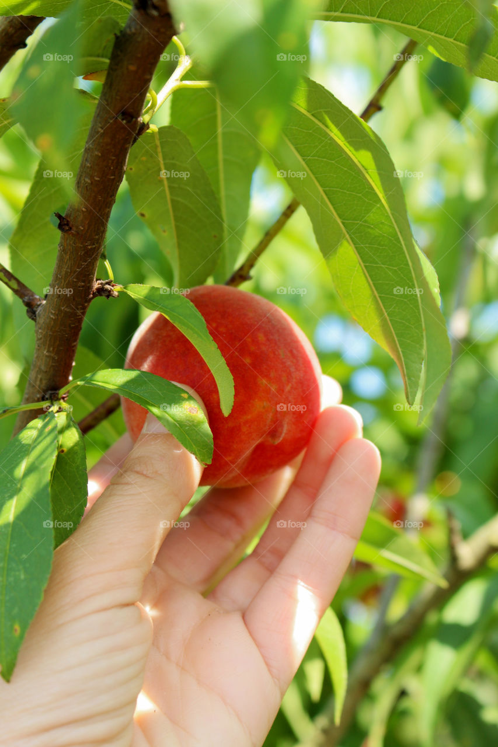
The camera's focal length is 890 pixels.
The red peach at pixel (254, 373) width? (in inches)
2.6 inches

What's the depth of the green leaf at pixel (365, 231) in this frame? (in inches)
11.1 inches

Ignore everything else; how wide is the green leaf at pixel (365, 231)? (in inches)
1.1 inches

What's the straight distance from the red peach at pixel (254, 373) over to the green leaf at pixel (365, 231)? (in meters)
0.058 meters

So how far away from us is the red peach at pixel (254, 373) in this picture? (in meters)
0.292 meters

